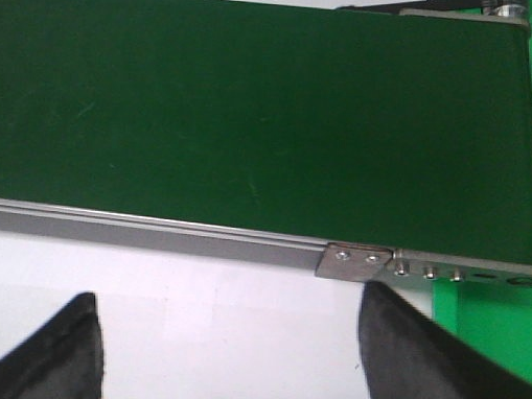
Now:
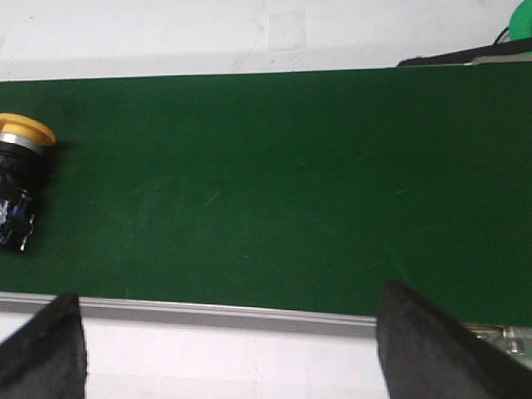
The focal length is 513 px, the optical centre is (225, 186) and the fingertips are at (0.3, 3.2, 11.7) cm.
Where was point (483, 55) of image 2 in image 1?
[410, 8]
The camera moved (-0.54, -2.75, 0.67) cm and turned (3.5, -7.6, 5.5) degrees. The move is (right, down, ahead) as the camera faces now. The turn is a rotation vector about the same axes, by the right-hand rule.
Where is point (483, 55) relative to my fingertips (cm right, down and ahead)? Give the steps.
Same point in image 1: (410, 8)
Lens distortion: small
Corrected for the turn = (410, 8) rotated by (-3.5, 7.6, -5.5) degrees = (469, 13)
Shift in y = 13 - 55 = -42 px
Pixels from centre = 13 - 186 = -173 px
Depth = (focal length · move down - pixels from centre · move ahead) / shift = (513 · (-2.75) - (-173) · 0.67) / (-42) = (-1410.75 - (-115.91)) / (-42) = -1294.84 / (-42) = 30.8 cm
Right of the camera ≈ 15.2 cm
Down from the camera ≈ -7.7 cm
Offset = (right, down, depth) - fingertips = (15.2, -7.7, 30.8) - (0.3, 3.2, 11.7) = (14.9, -10.9, 19.1) cm
Between the fingers? no
